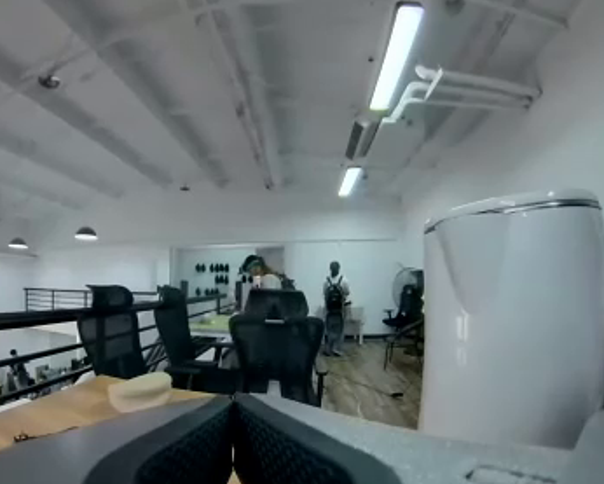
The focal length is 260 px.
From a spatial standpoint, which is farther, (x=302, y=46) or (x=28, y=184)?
(x=28, y=184)

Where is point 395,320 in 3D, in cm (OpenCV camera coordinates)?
(190.2, 153.2, 521.6)

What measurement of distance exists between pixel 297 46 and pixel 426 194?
3.397 meters

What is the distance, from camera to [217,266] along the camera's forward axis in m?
5.676

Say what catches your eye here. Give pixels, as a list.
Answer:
- kettle (515, 318)

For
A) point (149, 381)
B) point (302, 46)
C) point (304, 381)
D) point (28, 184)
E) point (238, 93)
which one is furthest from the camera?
point (28, 184)

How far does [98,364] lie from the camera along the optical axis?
0.984m

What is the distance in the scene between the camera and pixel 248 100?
2991mm

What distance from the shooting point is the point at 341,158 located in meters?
4.926

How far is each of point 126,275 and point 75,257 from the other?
1.461 meters

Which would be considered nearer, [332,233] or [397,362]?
[397,362]

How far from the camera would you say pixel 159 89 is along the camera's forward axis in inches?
110.35

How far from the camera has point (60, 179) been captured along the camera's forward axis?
3.937m

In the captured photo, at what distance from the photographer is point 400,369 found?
350.1 centimetres

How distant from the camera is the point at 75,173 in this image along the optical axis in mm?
4078

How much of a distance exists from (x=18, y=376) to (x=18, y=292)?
256.1 cm

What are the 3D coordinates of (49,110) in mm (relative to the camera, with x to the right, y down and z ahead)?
(-3265, -1905, 2350)

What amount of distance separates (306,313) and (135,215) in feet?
18.472
